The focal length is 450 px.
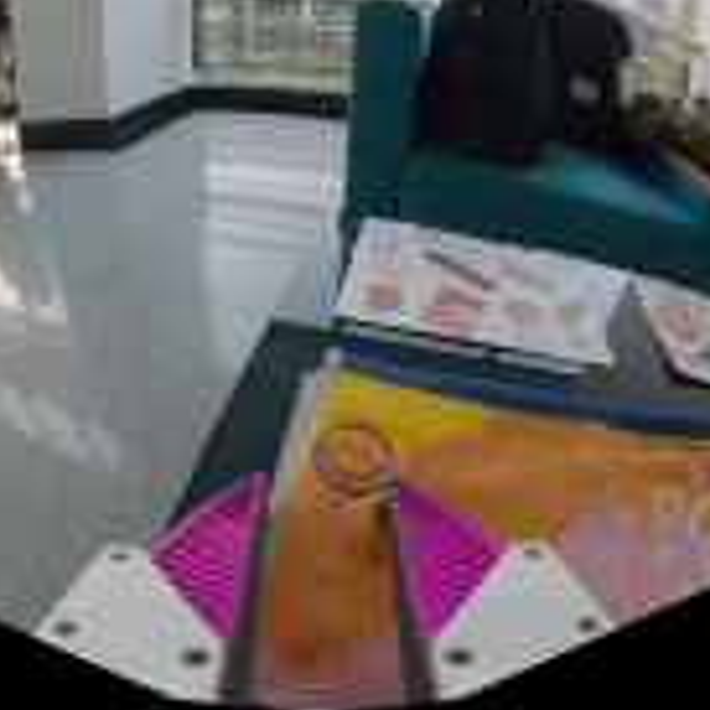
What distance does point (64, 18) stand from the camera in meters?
1.38

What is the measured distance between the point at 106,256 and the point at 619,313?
4.445ft

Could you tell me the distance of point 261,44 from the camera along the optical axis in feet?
7.04

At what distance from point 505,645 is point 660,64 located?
2.87m

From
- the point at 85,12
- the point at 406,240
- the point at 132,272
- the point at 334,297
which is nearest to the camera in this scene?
the point at 334,297

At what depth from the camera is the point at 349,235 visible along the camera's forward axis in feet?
1.45

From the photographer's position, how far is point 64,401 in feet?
2.77

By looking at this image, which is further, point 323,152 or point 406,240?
point 323,152

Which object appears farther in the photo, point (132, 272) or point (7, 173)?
point (7, 173)

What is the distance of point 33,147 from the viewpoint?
1.90 meters

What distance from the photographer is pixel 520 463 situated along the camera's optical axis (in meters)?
0.24

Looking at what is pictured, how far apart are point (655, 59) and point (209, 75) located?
2.71 meters

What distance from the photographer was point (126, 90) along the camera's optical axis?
1816 mm

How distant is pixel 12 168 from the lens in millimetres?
1761

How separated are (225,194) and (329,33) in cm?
132.3

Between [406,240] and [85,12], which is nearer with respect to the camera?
[406,240]

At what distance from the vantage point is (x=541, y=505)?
220mm

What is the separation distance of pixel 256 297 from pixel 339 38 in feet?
6.09

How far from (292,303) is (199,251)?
106.1 cm

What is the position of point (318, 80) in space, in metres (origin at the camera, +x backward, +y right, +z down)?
(-2.264, -0.185, -1.572)

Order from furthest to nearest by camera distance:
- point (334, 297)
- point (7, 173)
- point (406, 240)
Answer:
1. point (7, 173)
2. point (406, 240)
3. point (334, 297)

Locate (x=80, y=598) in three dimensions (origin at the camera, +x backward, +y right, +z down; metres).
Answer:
(-0.074, -0.057, 0.056)

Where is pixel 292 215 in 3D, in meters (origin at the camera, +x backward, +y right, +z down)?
(-1.493, -0.210, -0.478)
